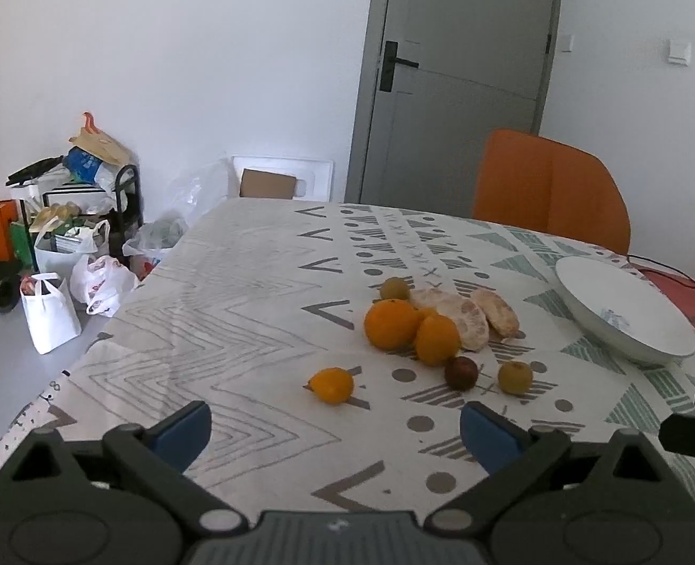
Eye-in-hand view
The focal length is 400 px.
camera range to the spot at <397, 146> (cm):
169.2
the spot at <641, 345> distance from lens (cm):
29.3
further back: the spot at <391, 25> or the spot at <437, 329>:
spot at <391, 25>
